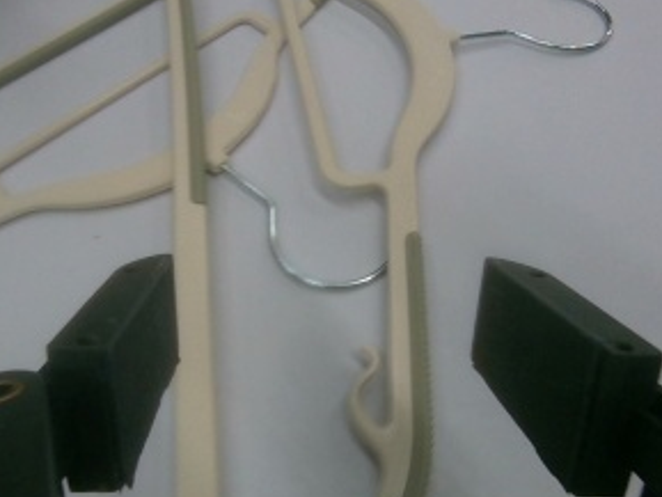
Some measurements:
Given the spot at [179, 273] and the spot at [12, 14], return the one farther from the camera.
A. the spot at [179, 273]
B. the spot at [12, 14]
B. the spot at [12, 14]

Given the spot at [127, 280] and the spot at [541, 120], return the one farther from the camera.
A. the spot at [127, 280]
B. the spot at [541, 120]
B. the spot at [541, 120]

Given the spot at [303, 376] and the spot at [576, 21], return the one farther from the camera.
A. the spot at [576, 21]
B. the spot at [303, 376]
A. the spot at [576, 21]

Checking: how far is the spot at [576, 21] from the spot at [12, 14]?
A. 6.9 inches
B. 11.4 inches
B. 11.4 inches

